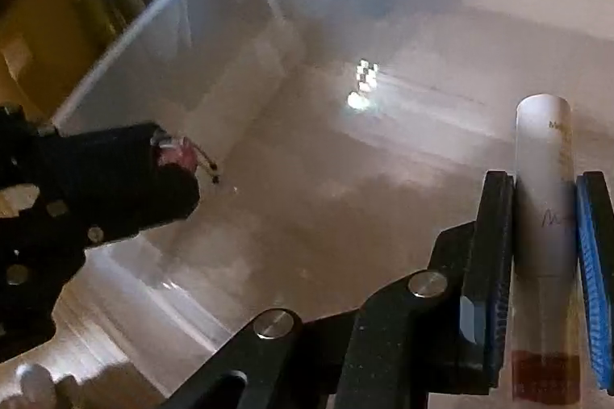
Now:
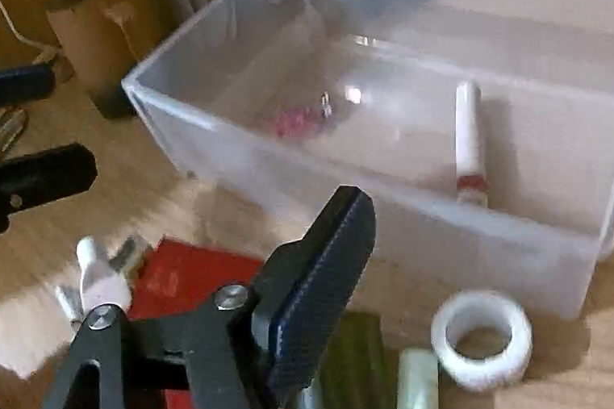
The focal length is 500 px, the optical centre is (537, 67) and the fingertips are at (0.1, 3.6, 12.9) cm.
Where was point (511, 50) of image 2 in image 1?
[581, 104]
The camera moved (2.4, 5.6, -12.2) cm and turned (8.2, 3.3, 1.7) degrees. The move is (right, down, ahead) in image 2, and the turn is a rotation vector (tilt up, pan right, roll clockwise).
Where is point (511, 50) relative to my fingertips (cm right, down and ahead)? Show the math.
Match in image 1: (581, 104)
Lens distortion: small
With the camera's turn undone = (581, 104) rotated by (-8.2, -3.3, -1.7) degrees = (555, 176)
Parallax in y = 176 - 50 = 126 px
Pixels from centre = 176 - 67 = 109 px
Depth = (focal length * move down - pixels from centre * move ahead) / parallax = (500 * 5.6 - 109 * (-12.2)) / 126 = (2800 - (-1329.8)) / 126 = 4129.8 / 126 = 32.8 cm
Right of the camera = (x - centre x) * depth / focal length = (511 - 537) * 32.8 / 500 = -1.7 cm
Down from the camera = (y - centre y) * depth / focal length = (50 - 67) * 32.8 / 500 = -1.1 cm
From the fingertips = (right, down, depth) - fingertips = (-1.7, -1.1, 32.8) - (0.1, 3.6, 12.9) = (-1.8, -4.7, 19.9) cm
If I closed now, would that point be between the fingertips? no
